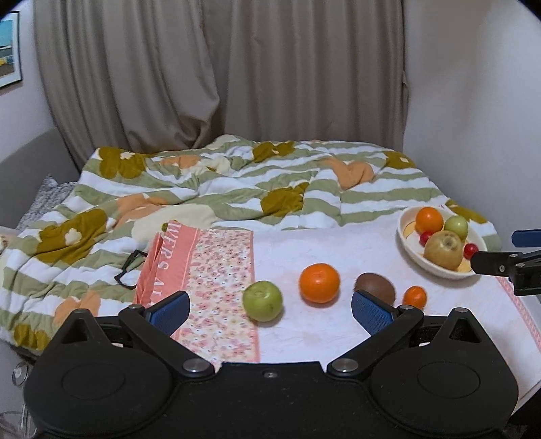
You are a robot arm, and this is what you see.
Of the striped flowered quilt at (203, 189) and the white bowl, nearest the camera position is the white bowl.
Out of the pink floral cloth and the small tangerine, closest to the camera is the small tangerine.
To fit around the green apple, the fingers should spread 52 millimeters.
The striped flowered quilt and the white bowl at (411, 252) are 793 millimeters apart.
